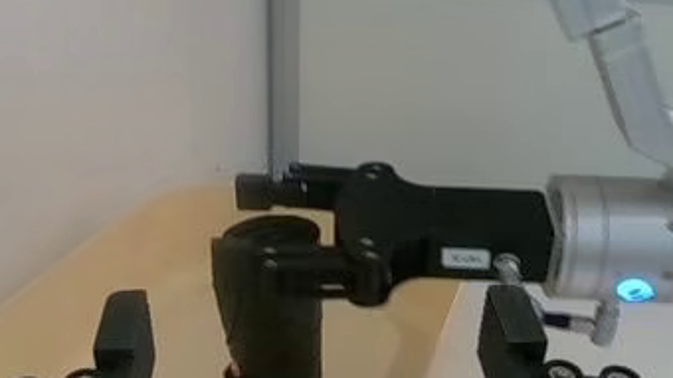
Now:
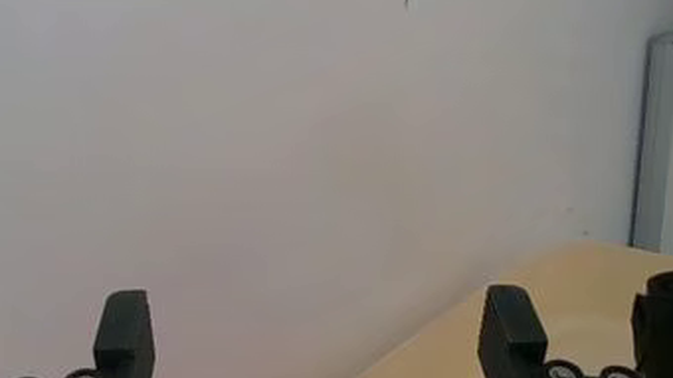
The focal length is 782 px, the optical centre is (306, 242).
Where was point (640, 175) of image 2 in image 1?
[271, 102]
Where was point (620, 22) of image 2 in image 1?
out of view
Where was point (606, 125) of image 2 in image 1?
[227, 47]
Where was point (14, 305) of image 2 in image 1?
out of view
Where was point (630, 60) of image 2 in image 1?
out of view
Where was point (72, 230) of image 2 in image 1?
out of view
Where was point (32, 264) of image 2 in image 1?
out of view
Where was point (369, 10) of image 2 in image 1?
out of view
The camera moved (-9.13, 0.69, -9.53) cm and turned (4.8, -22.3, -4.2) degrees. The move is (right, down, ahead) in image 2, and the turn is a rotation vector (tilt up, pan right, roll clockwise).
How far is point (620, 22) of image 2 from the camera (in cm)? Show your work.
Match in image 1: out of view, so can't triangulate
Estimated depth ≈ 77.3 cm
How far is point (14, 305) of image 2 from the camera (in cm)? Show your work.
Match in image 1: out of view, so can't triangulate
Estimated depth ≈ 39.0 cm
